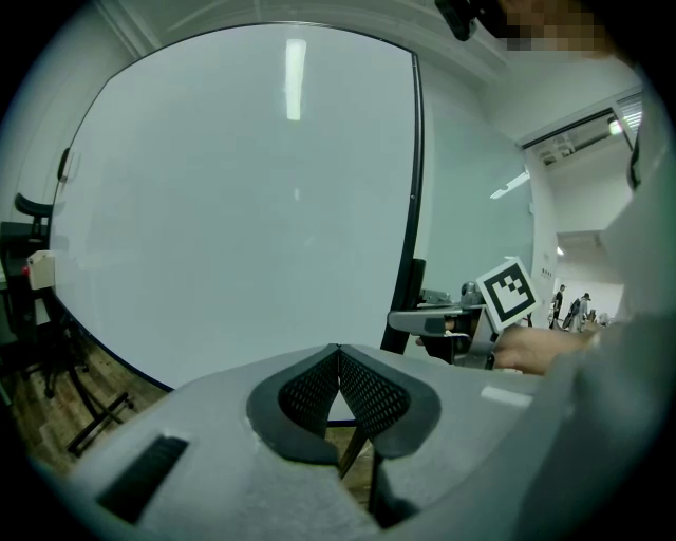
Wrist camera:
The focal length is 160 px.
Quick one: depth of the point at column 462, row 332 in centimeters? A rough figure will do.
Approximately 16 cm.
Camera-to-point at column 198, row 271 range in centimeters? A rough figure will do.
Close to 22 cm.
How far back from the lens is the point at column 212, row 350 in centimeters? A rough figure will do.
Depth: 23 cm.
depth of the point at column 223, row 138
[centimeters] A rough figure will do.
About 20 cm from the camera.
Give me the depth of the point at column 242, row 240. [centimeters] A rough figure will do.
Its depth is about 23 cm.
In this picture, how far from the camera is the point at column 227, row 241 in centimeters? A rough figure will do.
Close to 23 cm.
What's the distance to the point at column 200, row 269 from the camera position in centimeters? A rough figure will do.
22 cm or so.
